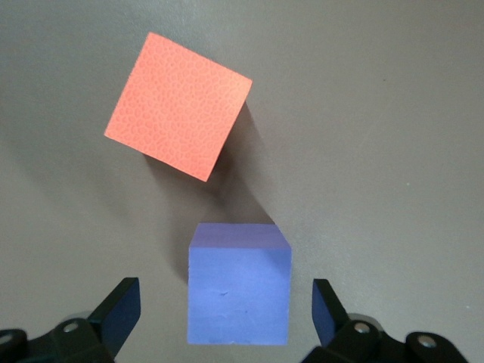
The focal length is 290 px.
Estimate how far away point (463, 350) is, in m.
0.25
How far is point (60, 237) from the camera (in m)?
0.22
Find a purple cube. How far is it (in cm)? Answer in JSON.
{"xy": [238, 283], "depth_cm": 17.1}
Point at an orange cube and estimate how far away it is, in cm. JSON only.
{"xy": [178, 105], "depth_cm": 15.4}
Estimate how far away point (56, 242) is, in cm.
22.0
